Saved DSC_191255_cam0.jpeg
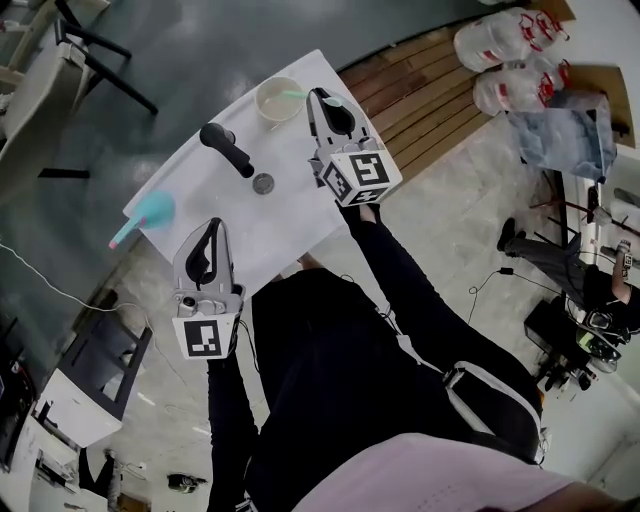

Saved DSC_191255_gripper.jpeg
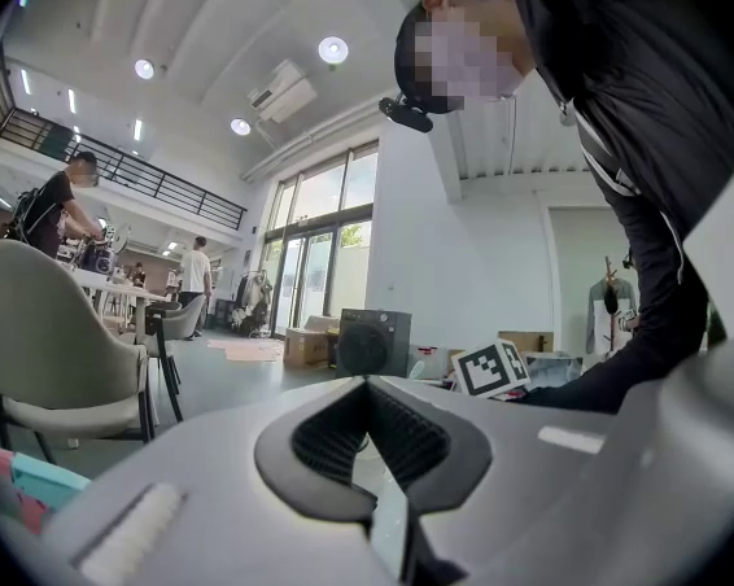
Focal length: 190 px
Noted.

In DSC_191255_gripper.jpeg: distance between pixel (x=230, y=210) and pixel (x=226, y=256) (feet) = 4.9
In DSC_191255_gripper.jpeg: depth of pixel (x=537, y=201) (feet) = 6.0
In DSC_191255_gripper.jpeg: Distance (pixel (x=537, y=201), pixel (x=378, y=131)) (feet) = 11.1
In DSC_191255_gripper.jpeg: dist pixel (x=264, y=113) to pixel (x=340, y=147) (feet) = 6.9
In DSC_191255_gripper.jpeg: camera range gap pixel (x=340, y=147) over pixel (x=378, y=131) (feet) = 1.8
